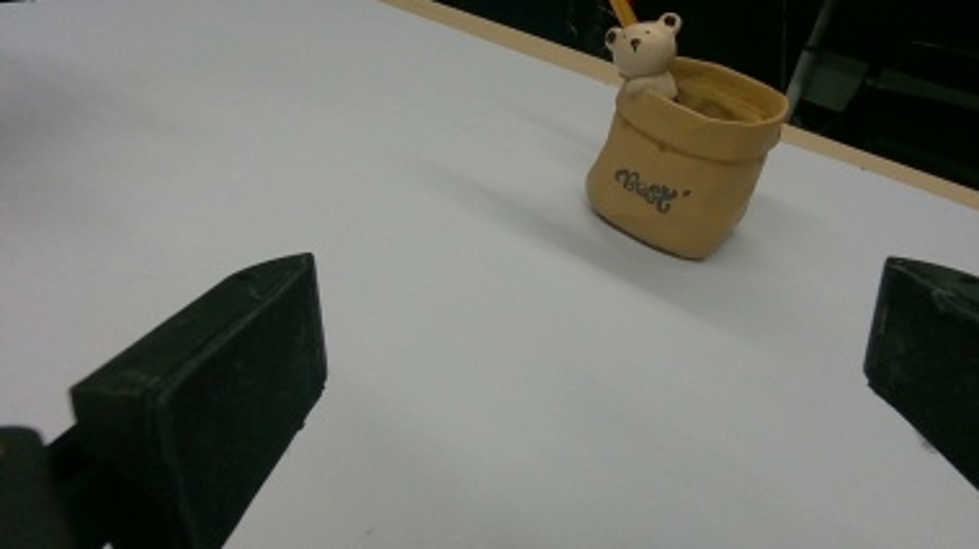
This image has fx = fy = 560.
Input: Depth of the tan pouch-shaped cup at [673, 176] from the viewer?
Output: 25.6 cm
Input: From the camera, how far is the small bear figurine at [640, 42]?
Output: 24.1 cm
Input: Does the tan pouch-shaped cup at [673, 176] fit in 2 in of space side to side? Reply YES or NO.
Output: NO
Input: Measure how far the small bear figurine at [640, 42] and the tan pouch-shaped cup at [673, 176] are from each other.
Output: 6.1 cm
